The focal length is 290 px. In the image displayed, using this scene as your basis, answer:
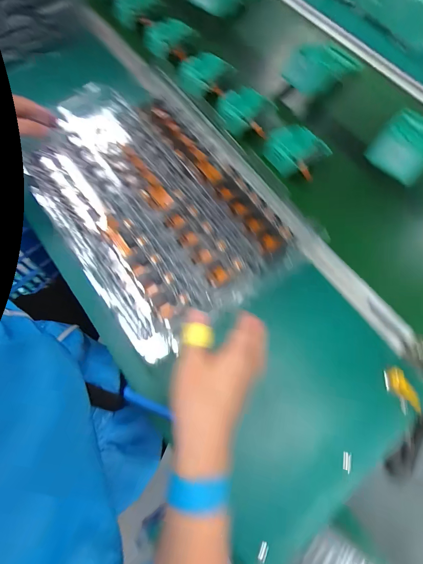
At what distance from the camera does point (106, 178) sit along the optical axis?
0.403 m

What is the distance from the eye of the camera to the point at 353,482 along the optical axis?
334mm

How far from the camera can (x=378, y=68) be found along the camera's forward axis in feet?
2.060

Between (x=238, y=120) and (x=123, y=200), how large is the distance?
0.259m

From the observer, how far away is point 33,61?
1.874 ft

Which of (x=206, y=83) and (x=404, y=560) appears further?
(x=404, y=560)

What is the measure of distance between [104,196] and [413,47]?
2.822ft

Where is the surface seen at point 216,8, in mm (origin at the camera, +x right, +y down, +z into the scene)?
(13, -654, 695)

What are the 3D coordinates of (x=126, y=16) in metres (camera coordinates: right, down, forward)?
(-0.179, -0.561, 0.613)

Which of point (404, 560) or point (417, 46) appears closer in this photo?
point (417, 46)

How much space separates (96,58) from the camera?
1.895ft

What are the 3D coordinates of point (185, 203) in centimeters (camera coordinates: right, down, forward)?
(-3.7, -11.0, 40.7)

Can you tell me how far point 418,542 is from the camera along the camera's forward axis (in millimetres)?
1133

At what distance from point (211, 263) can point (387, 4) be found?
2.477 feet

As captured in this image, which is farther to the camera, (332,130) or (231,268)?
(332,130)

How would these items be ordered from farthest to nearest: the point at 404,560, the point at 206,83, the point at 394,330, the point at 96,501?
the point at 404,560
the point at 206,83
the point at 394,330
the point at 96,501

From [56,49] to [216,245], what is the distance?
0.555 meters

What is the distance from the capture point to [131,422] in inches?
17.05

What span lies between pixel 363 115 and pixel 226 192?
0.387 meters

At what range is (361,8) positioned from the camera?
2.207ft

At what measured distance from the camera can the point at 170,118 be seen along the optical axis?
472 millimetres

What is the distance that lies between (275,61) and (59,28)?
442mm

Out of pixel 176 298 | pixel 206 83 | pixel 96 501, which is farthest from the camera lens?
pixel 206 83
